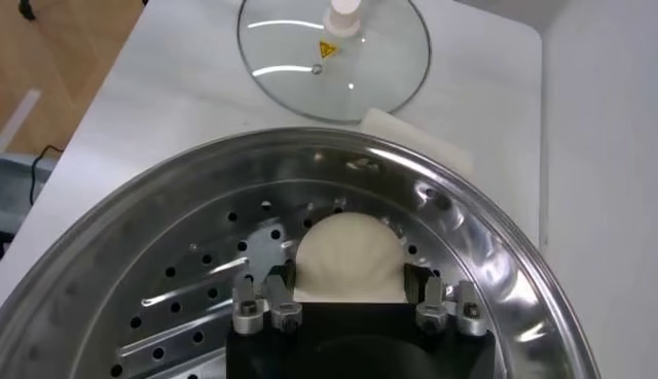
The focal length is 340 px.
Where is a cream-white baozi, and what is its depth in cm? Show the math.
Position in the image: (344, 252)
Edges: (295, 257), (405, 257)
Size in pixels = 405 - 295 = 110 px
Physical size ≈ 7.7 cm
Depth = focal length * physical size / size in pixels = 340 * 7.7 / 110 = 23.8 cm
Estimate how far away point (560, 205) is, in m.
0.428
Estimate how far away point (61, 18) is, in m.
1.282
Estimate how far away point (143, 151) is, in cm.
40.0
